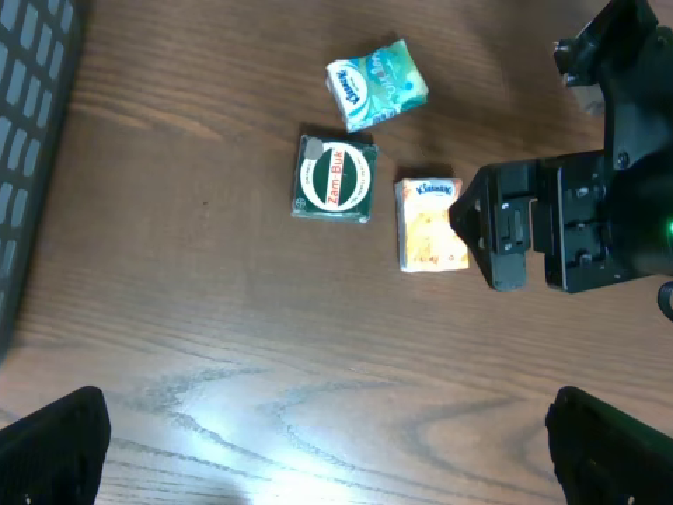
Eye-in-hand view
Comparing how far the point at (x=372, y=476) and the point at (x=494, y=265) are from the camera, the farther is the point at (x=372, y=476).
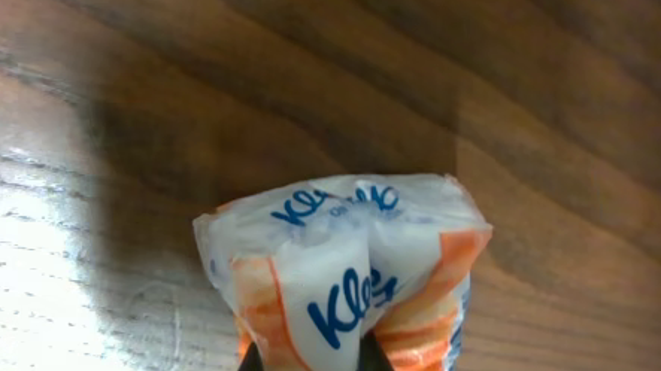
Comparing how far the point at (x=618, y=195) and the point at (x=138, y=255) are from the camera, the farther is the point at (x=618, y=195).
